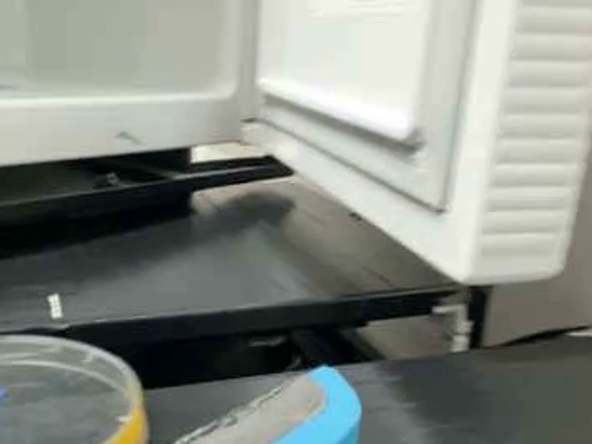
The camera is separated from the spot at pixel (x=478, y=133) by 24.3 centimeters.
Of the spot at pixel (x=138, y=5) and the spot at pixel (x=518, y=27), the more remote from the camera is the spot at pixel (x=138, y=5).
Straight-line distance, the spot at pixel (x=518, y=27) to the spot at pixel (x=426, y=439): 12.3 centimeters.
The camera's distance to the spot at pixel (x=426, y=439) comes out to 21.0 centimeters.
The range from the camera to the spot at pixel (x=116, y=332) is 29.1 centimeters.
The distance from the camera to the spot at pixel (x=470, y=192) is 24.7 centimeters.
